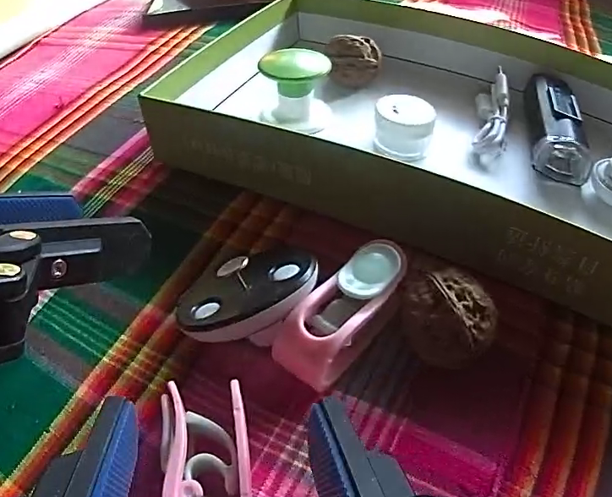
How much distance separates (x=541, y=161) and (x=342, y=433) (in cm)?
16.3

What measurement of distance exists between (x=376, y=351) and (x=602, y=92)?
0.20m

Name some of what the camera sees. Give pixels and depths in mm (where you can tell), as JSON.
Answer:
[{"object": "green mushroom-shaped knob", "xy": [294, 86], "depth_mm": 225}, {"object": "red-and-green plaid tablecloth", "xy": [603, 475], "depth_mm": 127}, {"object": "brown wrinkled walnut", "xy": [450, 319], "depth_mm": 142}, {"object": "black-and-clear cylinder", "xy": [556, 128]}, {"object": "pink U-shaped plastic clip", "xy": [210, 475], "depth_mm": 122}, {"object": "shallow green-sided cardboard box", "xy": [434, 213], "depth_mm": 171}]

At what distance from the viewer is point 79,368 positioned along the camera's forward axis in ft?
0.51

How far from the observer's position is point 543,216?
0.15m

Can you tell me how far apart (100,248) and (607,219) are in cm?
19.9

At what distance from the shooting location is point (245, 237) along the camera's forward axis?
194 mm

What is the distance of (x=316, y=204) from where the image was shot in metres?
0.20

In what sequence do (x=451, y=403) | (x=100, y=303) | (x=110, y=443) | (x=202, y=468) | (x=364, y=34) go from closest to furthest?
1. (x=110, y=443)
2. (x=202, y=468)
3. (x=451, y=403)
4. (x=100, y=303)
5. (x=364, y=34)

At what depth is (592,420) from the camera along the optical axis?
140 millimetres

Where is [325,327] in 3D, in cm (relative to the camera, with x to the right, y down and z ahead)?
(0.6, 2.2, 14.6)

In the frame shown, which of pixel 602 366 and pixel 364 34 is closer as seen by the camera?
pixel 602 366

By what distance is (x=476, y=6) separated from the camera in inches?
14.47

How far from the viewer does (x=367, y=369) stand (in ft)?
0.51

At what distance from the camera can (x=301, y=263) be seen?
0.16 meters

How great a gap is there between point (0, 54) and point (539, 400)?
0.46m

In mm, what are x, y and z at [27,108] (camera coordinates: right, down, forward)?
(-168, -90, 280)
